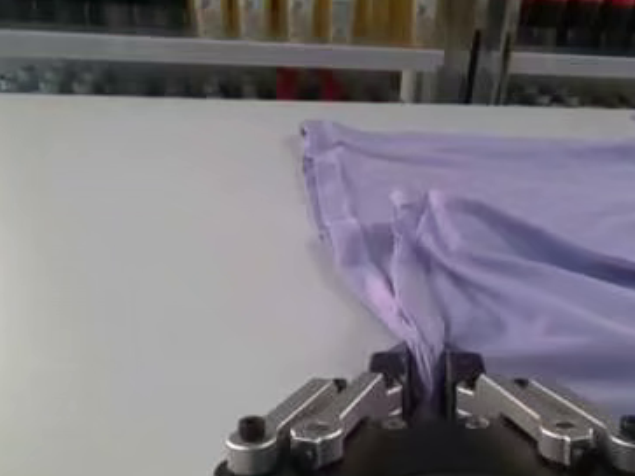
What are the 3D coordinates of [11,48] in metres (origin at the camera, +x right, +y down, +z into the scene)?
(-0.454, -0.284, 0.915)

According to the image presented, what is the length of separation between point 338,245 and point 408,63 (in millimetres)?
769

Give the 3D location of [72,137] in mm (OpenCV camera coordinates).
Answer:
(-166, -69, 418)

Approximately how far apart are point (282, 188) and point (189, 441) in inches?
7.54

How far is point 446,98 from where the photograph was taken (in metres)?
1.025

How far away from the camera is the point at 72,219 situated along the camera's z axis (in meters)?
0.328

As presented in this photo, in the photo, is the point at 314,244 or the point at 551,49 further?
the point at 551,49

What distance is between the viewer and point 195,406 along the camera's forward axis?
8.67 inches

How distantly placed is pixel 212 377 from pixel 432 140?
10.44 inches

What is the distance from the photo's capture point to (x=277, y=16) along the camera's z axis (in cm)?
96.4

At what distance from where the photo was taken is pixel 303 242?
31.6 centimetres

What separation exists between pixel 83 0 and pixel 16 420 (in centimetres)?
86.4

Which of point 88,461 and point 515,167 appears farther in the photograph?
point 515,167

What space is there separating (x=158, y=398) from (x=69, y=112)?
0.303m

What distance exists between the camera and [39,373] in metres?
0.233

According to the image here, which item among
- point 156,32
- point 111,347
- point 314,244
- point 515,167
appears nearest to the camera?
point 111,347

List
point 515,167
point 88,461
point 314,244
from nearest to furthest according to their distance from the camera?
point 88,461 < point 314,244 < point 515,167

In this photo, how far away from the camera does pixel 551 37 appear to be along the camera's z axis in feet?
3.404

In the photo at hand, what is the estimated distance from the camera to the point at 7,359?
23.9cm

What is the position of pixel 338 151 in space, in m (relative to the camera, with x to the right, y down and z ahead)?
(0.015, -0.059, 0.396)

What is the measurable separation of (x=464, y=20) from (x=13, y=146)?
756mm

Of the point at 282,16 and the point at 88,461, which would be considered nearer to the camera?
the point at 88,461

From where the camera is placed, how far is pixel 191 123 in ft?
1.468
